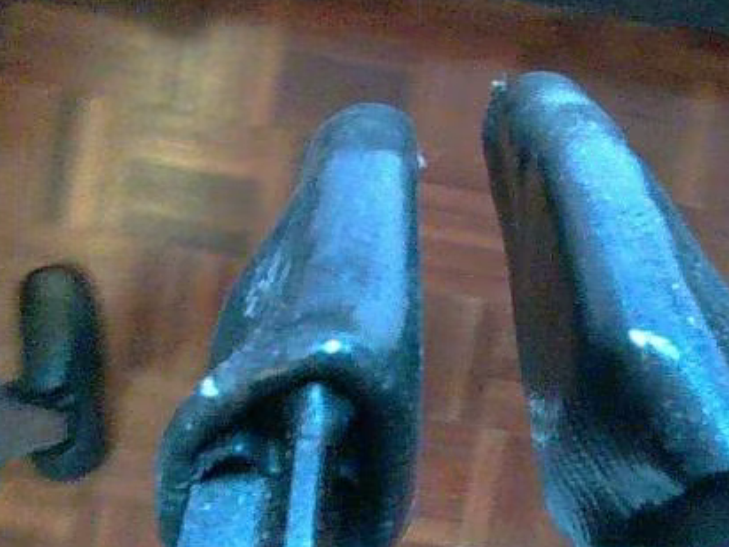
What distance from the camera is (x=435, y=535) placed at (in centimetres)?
74.3

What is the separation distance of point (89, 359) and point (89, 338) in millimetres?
20

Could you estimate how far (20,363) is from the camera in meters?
0.702

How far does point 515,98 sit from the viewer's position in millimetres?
86

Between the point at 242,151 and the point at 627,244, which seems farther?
the point at 242,151

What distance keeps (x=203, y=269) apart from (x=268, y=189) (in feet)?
0.331

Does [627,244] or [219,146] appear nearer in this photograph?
[627,244]

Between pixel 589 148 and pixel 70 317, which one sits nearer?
pixel 589 148

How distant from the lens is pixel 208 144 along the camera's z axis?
0.707 meters

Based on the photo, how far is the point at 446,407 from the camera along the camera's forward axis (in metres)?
0.724

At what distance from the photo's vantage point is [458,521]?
0.740 m

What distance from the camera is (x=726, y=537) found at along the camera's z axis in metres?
0.065

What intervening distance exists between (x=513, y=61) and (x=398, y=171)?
25.62 inches

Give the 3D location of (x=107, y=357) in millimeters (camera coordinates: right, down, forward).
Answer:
(-249, 80, 736)

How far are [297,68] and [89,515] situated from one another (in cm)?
48.5

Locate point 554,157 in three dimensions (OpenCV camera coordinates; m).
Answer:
(0.019, -0.012, 0.071)

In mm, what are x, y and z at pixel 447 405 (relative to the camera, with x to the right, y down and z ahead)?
(84, 131, 724)

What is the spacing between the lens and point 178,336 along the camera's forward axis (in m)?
0.728

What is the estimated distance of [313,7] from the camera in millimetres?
684

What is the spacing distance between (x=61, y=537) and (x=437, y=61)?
597mm

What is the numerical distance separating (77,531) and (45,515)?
35 mm
